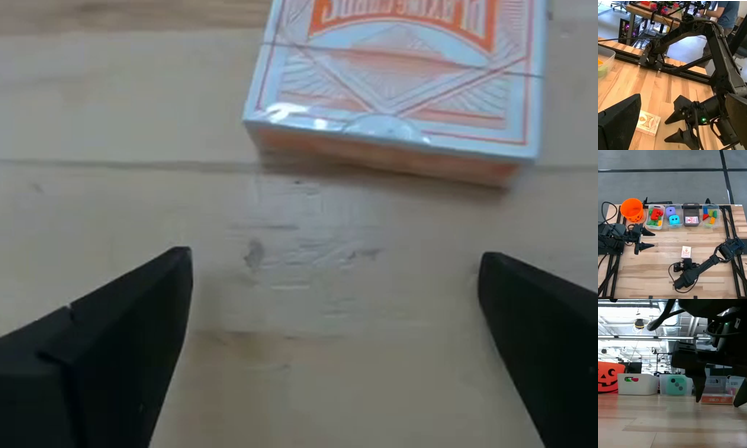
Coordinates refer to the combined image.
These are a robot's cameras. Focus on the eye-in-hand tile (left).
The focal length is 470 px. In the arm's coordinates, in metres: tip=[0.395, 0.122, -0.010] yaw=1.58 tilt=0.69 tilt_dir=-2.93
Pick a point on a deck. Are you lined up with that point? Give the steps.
Deck: pixel (400, 49)
Going straight down, the gripper lands at: (339, 271)
Offset right in the image ≈ 0.016 m
Offset up in the image ≈ 0.049 m
Image right, in the arm's axes = (cos(yaw), sin(yaw)) = (cos(1.58), sin(1.58)) = (-0.009, 1.000)
Image up, in the arm's axes = (-sin(yaw), cos(yaw)) = (-1.000, -0.009)
Move = offset right × image right + offset up × image up = 0.016 × (-0.009, 1.000) + 0.049 × (-1.000, -0.009) = (-0.049, 0.016) m
Target = tip + move = (0.395, 0.122) + (-0.049, 0.016) = (0.346, 0.138) m
Distance to move = √((-0.049)² + 0.016²) = 0.052 m
Lined up (within 0.02 m)? 0.052 ≥ 0.02, so no
